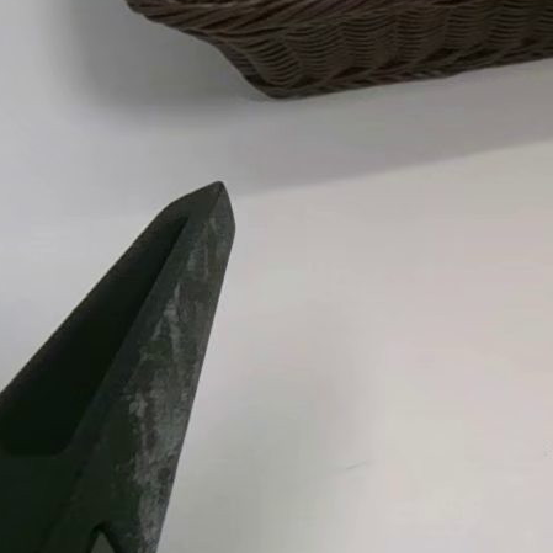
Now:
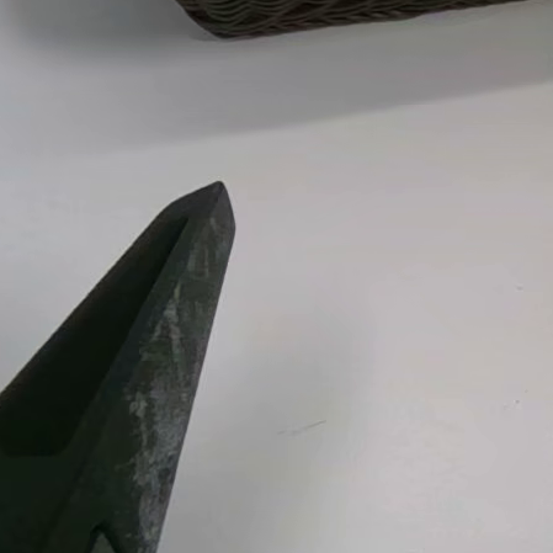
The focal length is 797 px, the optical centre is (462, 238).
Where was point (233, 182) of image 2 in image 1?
[288, 234]
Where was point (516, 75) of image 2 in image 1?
[550, 129]
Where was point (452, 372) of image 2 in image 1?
[493, 412]
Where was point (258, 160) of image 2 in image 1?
[310, 213]
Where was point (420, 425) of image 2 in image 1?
[464, 462]
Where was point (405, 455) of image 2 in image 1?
[451, 490]
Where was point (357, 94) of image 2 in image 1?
[402, 149]
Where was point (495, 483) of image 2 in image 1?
[535, 517]
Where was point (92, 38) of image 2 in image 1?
[158, 101]
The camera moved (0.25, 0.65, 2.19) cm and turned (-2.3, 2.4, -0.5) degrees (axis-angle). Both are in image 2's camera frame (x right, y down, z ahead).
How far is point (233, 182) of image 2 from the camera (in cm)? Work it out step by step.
Match in image 1: (288, 234)
Lens distortion: small
Without the rotation = (288, 234) rotated by (2.3, -2.4, 0.5) degrees = (253, 200)
Shift in x = 253 - 233 = 20 px
Pixels from centre = 253 - 462 = -209 px
Depth = (focal length * move right - pixels from centre * move ahead) / shift = (797 * 0.25 - (-209) * 2.19) / 20 = (199.25 - (-457.71)) / 20 = 656.96 / 20 = 32.8 cm
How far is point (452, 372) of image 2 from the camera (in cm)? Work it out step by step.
Match in image 1: (493, 412)
Lens distortion: small
Without the rotation = (493, 412) rotated by (2.3, -2.4, 0.5) degrees = (458, 379)
Shift in y = 379 - 372 = 7 px, too small to triangulate
Depth: about 29.3 cm
